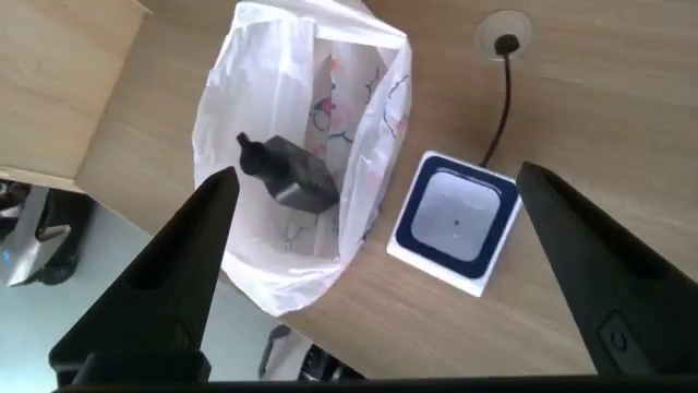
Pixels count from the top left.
### How much more distant than the bag at (256, 252) is pixel (215, 329)? A rough figure will do. Reply in plain English.
By about 40 inches.

### Judging by depth only, is pixel (645, 71) nearer to the viewer than pixel (252, 357)? Reply YES or NO.
YES

### How far off is pixel (88, 275) from whoever took this picture? A rough figure will do. Reply in plain English.
Its depth is about 65 inches.

### Need the farther of pixel (351, 314) and pixel (168, 157) from the camera. Reply in plain English.
Farther: pixel (168, 157)

### How far does pixel (121, 241) lie from the point of view of this shot? A rough figure will do. Reply in plain English.
Around 64 inches.

